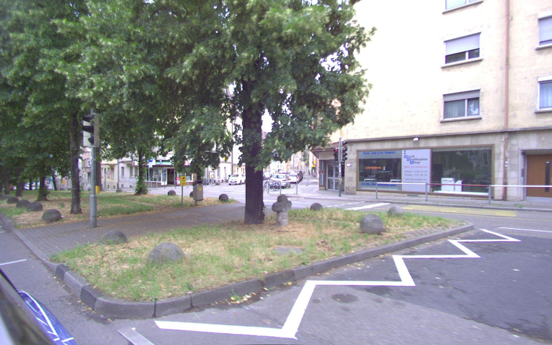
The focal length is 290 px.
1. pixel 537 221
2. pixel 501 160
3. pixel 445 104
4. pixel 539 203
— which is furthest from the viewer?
pixel 445 104

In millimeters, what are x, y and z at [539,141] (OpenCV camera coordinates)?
(12325, -1369, 13222)

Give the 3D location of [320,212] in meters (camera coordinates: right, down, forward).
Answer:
(1.68, 1.37, 9.92)

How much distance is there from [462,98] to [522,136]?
323cm

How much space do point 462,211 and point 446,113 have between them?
710 centimetres

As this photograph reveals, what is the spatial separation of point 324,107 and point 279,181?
22289 mm

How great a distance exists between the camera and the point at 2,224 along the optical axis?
9.29 metres

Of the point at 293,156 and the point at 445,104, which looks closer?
the point at 293,156

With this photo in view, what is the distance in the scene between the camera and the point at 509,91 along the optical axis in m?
13.9

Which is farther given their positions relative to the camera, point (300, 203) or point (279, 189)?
point (279, 189)

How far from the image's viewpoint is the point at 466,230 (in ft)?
22.7

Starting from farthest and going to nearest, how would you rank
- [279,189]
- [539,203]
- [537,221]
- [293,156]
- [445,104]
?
1. [279,189]
2. [445,104]
3. [539,203]
4. [537,221]
5. [293,156]

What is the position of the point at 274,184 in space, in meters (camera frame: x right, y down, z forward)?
(0.26, 1.14, 25.66)

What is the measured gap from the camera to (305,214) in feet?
30.1

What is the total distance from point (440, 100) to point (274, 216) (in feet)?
40.7

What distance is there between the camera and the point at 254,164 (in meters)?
6.67

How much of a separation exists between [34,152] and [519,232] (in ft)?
59.9

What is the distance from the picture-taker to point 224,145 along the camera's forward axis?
6.40 metres

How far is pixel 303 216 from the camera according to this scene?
29.5 feet

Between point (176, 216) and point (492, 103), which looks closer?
point (176, 216)

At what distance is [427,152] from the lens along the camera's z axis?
1619 cm

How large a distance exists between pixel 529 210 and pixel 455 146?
4.72 metres

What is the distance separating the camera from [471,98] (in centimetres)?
1525
